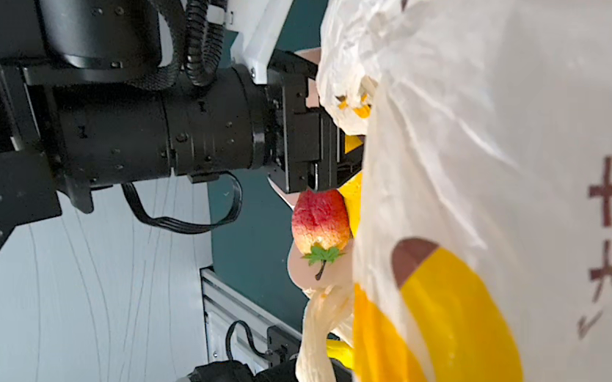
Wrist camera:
Q1. Find the distance between the spot at pixel (x=250, y=144) and the camera. Give it in inches. Digits only.
A1. 12.0

Q2. Which object has the greater depth, the spot at pixel (x=167, y=292) or the spot at pixel (x=384, y=242)?
A2. spot at pixel (x=167, y=292)

Q3. what depth is the spot at pixel (x=100, y=232) at
Give it in inches. Digits only.
A3. 30.4

Q4. Of the spot at pixel (x=293, y=184) and the spot at pixel (x=12, y=336), which one is farther from the camera?
A4. spot at pixel (x=12, y=336)

